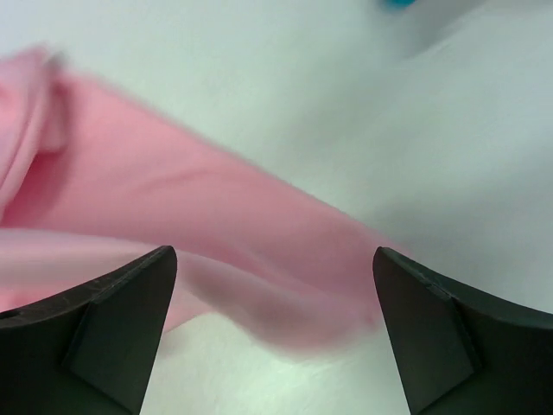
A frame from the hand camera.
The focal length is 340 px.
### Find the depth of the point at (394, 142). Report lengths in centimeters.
24.7 cm

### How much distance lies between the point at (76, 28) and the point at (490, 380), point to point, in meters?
0.385 m

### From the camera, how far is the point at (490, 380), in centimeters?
6.6 cm

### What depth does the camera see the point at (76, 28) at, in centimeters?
30.8 cm

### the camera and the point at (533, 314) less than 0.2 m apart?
yes

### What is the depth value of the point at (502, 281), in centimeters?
22.6 cm

